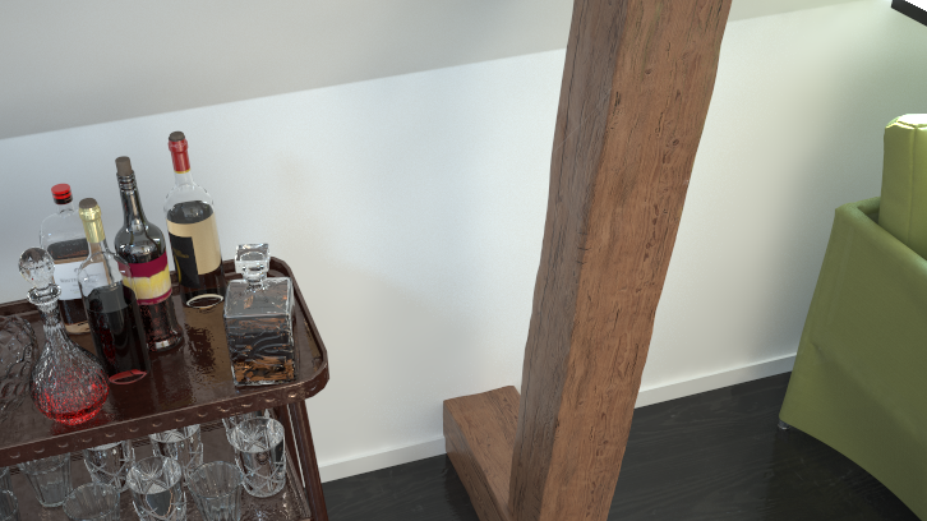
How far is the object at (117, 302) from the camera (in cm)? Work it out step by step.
Opposite edges: (83, 198), (130, 381)
True size ≈ 28.6 cm
Apparent size = sqrt((130 - 83)^2 + (381 - 198)^2) = 189 px
Focal length ≈ 1130 px
Depth = focal length * true size / apparent size = 1130 * 28.6 / 189 = 171.0 cm
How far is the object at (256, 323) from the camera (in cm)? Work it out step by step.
Opposite edges: (254, 244), (264, 385)
True size ≈ 21.6 cm
Apparent size = sqrt((264 - 254)^2 + (385 - 244)^2) = 141 px
Depth = focal length * true size / apparent size = 1130 * 21.6 / 141 = 173.1 cm
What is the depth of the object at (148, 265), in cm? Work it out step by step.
Opposite edges: (116, 159), (180, 342)
True size ≈ 30.3 cm
Apparent size = sqrt((180 - 116)^2 + (342 - 159)^2) = 194 px
Depth = focal length * true size / apparent size = 1130 * 30.3 / 194 = 176.5 cm
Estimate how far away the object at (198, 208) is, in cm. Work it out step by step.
Opposite edges: (176, 131), (204, 307)
True size ≈ 29.6 cm
Apparent size = sqrt((204 - 176)^2 + (307 - 131)^2) = 178 px
Depth = focal length * true size / apparent size = 1130 * 29.6 / 178 = 187.9 cm
